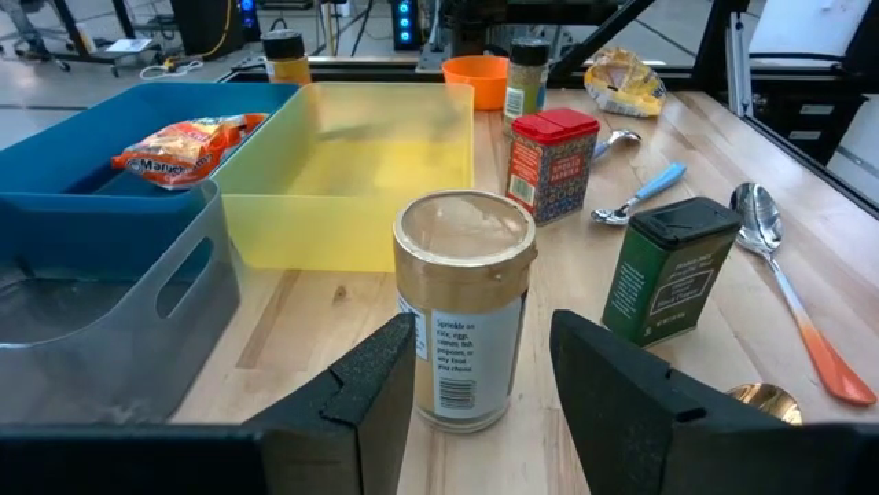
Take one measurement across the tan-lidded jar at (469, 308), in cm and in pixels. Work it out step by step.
Physical size ≈ 12.0 cm
Opposite edges: (461, 190), (478, 429)
Apparent size = √((478 − 461)² + (429 − 190)²) = 240 px
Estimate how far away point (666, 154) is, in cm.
49.9
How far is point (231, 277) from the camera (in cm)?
29.1
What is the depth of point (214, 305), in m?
0.274
